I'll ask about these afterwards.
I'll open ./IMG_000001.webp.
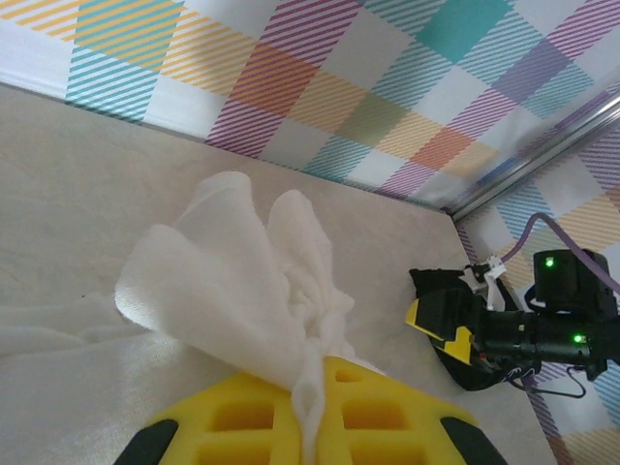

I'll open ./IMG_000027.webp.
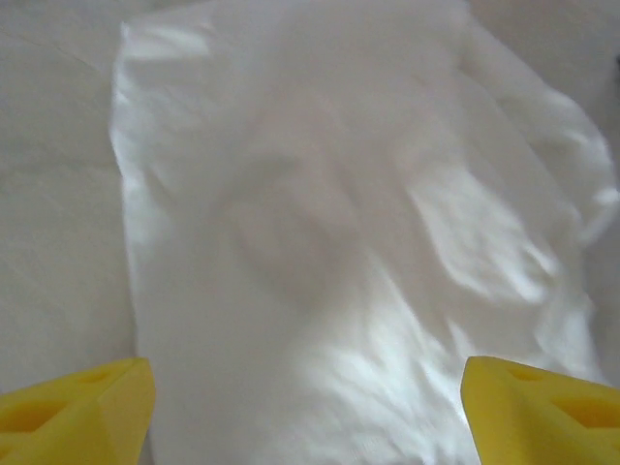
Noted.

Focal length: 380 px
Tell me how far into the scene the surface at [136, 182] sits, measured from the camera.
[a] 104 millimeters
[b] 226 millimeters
[b]
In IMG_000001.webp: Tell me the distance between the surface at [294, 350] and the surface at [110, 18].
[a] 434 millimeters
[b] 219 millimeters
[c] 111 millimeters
[a]
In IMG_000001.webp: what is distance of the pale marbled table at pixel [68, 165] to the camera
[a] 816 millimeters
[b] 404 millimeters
[b]
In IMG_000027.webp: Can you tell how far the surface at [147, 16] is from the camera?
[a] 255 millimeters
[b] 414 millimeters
[a]
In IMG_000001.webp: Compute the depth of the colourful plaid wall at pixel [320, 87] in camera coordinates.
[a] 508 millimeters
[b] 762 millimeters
[a]
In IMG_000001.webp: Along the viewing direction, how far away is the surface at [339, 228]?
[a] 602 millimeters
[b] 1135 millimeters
[a]
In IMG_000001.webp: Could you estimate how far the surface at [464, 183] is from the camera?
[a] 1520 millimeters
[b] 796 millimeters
[b]
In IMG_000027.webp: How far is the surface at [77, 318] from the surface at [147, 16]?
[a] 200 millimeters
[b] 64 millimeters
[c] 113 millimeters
[a]
